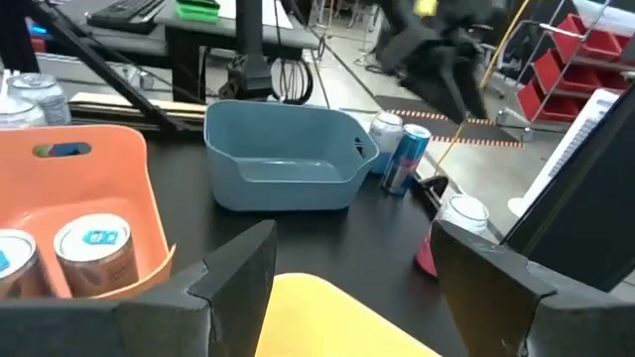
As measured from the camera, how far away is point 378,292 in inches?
17.78

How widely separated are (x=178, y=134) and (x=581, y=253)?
4.854 feet

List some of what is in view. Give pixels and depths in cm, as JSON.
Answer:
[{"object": "silver can", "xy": [385, 129], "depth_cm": 64.2}, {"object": "blue can", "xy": [409, 157], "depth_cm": 61.5}, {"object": "blue bin", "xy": [288, 158], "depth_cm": 67.2}]

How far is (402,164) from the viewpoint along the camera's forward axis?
62.6 centimetres

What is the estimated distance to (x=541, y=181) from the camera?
213.4cm

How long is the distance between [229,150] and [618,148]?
1.190 m

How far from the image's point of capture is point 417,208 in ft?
2.095

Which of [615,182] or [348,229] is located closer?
[348,229]

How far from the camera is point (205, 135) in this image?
45.8 centimetres

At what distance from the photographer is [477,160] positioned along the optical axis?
113.21 inches

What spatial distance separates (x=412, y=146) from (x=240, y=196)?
1.069ft

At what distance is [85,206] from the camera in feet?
1.433

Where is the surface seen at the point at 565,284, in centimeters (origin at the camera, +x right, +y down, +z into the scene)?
(4.9, 2.1, 6.4)

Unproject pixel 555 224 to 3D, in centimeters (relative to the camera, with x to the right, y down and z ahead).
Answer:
(85.6, 16.5, 117.1)

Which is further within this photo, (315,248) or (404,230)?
(404,230)

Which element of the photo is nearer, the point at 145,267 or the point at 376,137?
the point at 145,267

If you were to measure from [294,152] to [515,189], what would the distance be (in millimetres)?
2498

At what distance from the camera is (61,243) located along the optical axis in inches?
9.59
